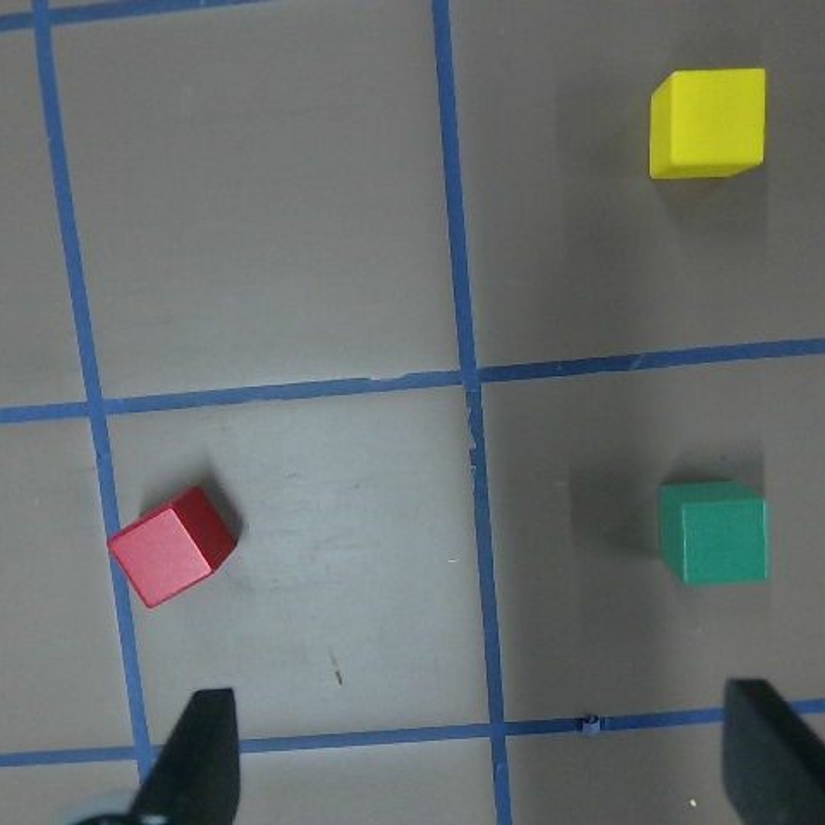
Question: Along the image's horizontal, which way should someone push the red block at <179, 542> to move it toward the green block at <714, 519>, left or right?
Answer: right

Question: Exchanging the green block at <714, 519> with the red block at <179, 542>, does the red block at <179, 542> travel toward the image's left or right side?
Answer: right

